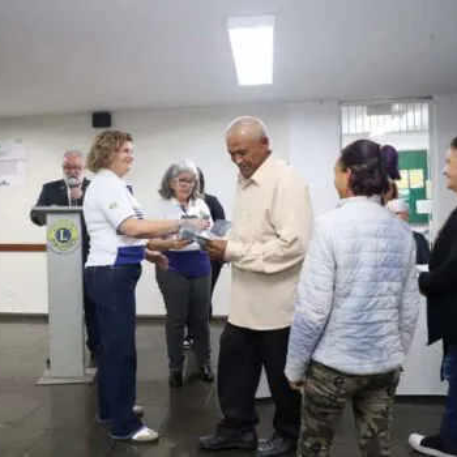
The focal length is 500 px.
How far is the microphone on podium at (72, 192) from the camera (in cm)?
383.0
